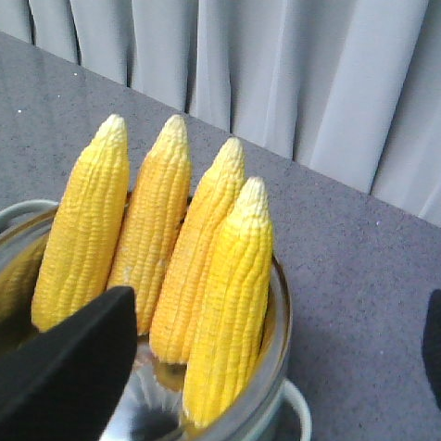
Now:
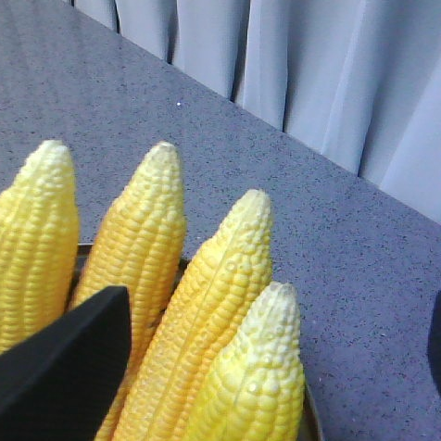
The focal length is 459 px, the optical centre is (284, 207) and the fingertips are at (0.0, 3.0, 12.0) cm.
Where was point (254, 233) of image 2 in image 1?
[235, 162]
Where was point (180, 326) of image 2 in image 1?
[198, 218]
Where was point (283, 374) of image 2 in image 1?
[261, 221]
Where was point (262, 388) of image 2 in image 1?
[252, 227]
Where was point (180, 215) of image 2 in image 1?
[188, 158]
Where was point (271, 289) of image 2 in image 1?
[251, 179]
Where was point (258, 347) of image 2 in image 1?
[248, 208]
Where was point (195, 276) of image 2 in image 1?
[203, 189]
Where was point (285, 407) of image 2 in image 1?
[264, 237]
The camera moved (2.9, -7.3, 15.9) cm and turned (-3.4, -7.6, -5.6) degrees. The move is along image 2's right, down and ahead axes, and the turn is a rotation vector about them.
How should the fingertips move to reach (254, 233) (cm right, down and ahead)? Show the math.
Same point in image 1: (235, 162)
Lens distortion: small
With the camera's turn undone = (235, 162) rotated by (3.4, 7.6, 5.6) degrees = (302, 133)
Parallax in y = 133 - 233 = -100 px
Pixels from centre = 133 - 207 = -74 px
Depth = (focal length * move down - pixels from centre * move ahead) / parallax = (459 * (-7.3) - (-74) * 15.9) / (-100) = (-3350.7 - (-1176.6)) / (-100) = -2174.1 / (-100) = 21.7 cm
Right of the camera = (x - centre x) * depth / focal length = (254 - 284) * 21.7 / 459 = -1.4 cm
Down from the camera = (y - centre y) * depth / focal length = (233 - 207) * 21.7 / 459 = 1.2 cm
From the fingertips = (right, down, depth) - fingertips = (-1.4, 1.2, 21.7) - (0.0, 3.0, 12.0) = (-1.4, -1.8, 9.7) cm
Between the fingers? no
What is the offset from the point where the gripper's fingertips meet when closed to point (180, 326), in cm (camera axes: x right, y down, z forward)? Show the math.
Same point in image 1: (198, 218)
Lens distortion: small
With the camera's turn undone = (198, 218) rotated by (3.4, 7.6, 5.6) degrees = (260, 185)
Parallax in y = 185 - 326 = -141 px
Pixels from centre = 185 - 207 = -22 px
Depth = (focal length * move down - pixels from centre * move ahead) / parallax = (459 * (-7.3) - (-22) * 15.9) / (-141) = (-3350.7 - (-349.8)) / (-141) = -3000.9 / (-141) = 21.3 cm
Right of the camera = (x - centre x) * depth / focal length = (180 - 284) * 21.3 / 459 = -4.8 cm
Down from the camera = (y - centre y) * depth / focal length = (326 - 207) * 21.3 / 459 = 5.5 cm
From the fingertips = (right, down, depth) - fingertips = (-4.8, 5.5, 21.3) - (0.0, 3.0, 12.0) = (-4.8, 2.5, 9.3) cm
Between the fingers? no
